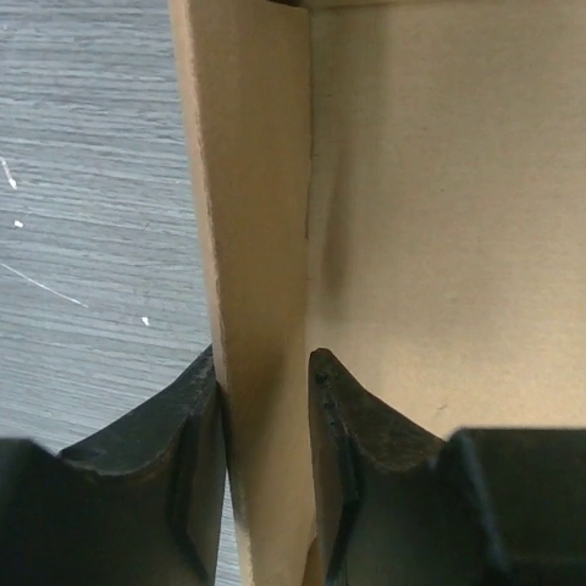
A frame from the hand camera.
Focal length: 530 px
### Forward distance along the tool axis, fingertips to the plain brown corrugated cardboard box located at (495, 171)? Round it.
3 cm.

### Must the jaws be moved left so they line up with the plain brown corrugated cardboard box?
No.

